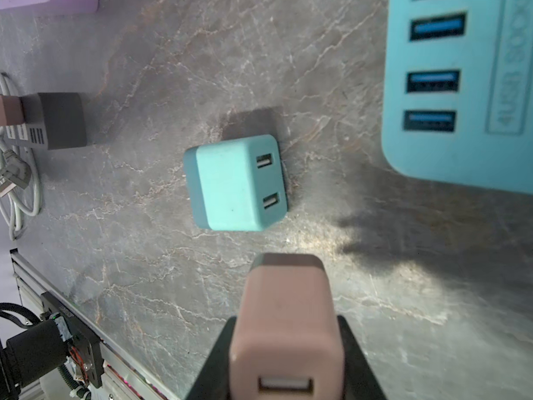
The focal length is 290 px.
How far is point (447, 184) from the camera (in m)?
0.104
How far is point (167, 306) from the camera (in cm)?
24.3
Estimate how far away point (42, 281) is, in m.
0.499
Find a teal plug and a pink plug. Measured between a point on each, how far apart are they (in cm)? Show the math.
Teal plug: at (237, 182), depth: about 13.0 cm
Pink plug: at (286, 312), depth: about 7.3 cm
Offset in the image plane: about 3.5 cm
Depth offset = 13.0 - 7.3 = 5.7 cm
Total distance = sqrt(offset in the image plane^2 + depth offset^2) = sqrt(3.5^2 + 5.7^2) = 6.7 cm
